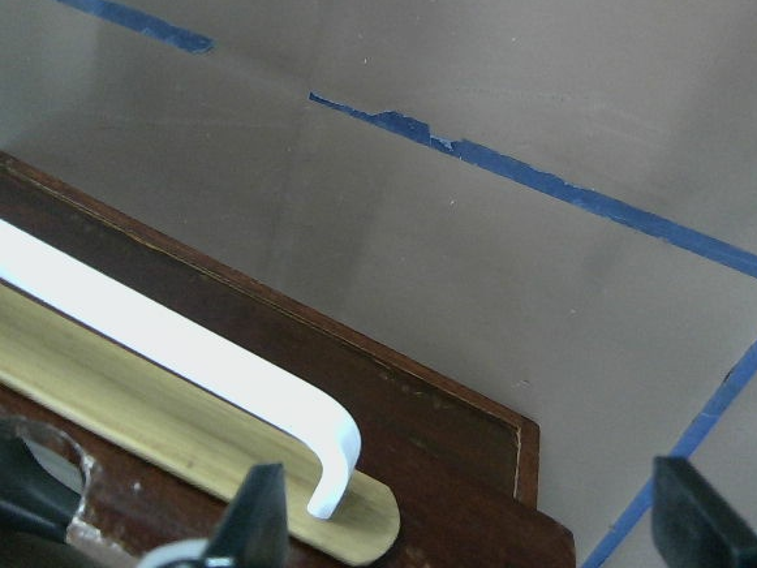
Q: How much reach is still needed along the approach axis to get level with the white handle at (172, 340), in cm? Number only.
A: 0.8
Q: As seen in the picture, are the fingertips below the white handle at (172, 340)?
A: yes
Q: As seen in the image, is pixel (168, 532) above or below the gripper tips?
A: below
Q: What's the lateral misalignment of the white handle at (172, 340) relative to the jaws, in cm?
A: 7.9 left
